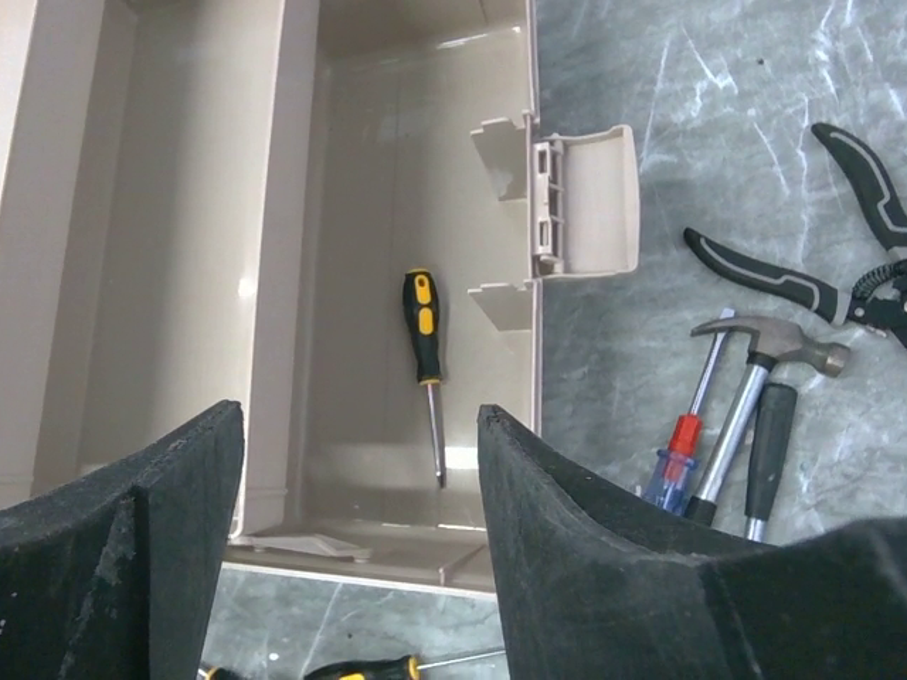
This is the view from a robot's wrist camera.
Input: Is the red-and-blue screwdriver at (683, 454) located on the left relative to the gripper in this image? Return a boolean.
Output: false
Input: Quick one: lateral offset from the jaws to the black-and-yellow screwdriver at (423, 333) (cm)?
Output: right 3.5 cm
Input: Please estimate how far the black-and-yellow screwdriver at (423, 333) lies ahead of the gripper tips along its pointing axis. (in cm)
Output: 20.6 cm
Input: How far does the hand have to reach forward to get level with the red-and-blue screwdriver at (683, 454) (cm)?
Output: 10.3 cm
